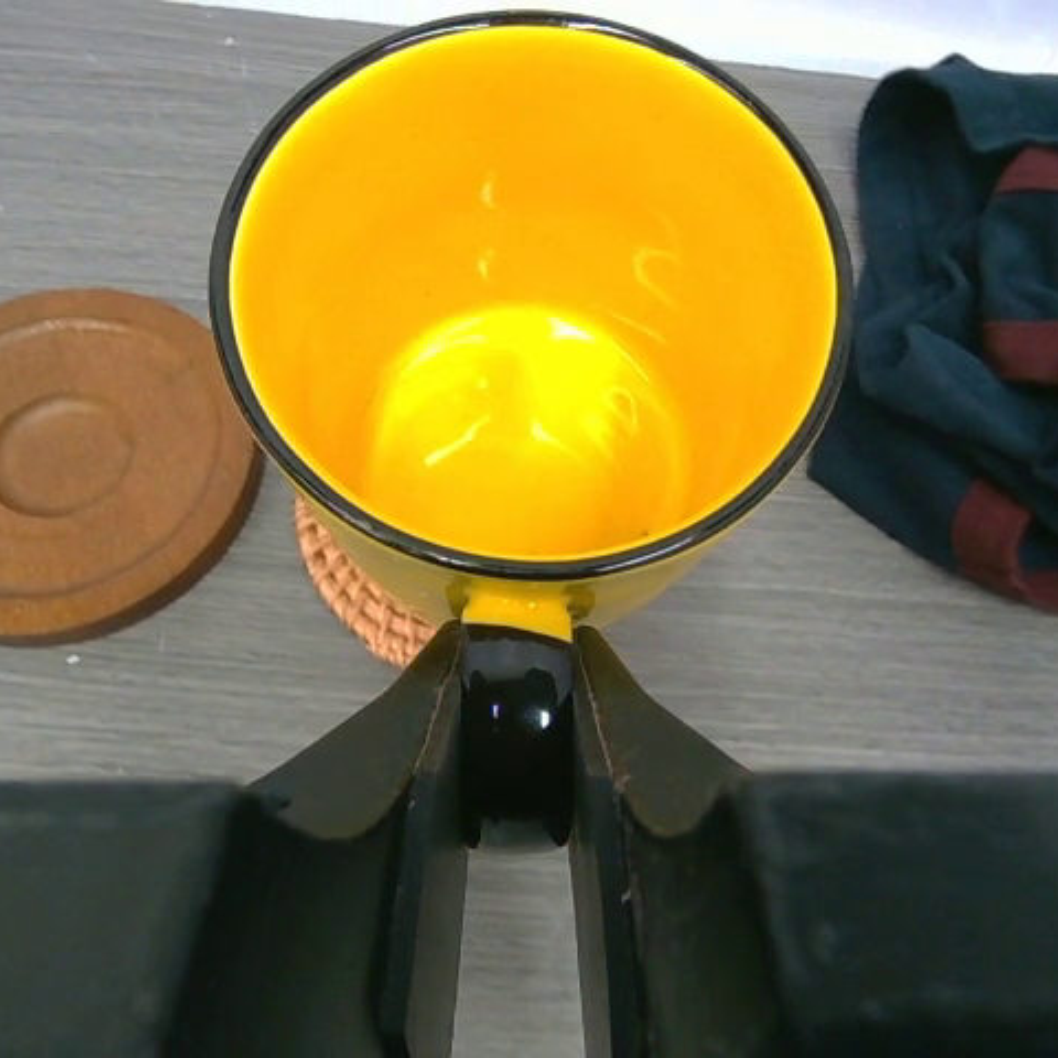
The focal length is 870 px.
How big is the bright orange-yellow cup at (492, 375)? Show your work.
Actual span ≈ 8.1 cm
Edge pixels: (308, 501), (808, 161)
Span in pixels = √((808 - 308)² + (501 - 161)²) = 605 px
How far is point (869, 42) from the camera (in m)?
0.353
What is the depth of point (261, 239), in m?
0.121
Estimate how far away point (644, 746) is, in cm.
8.9
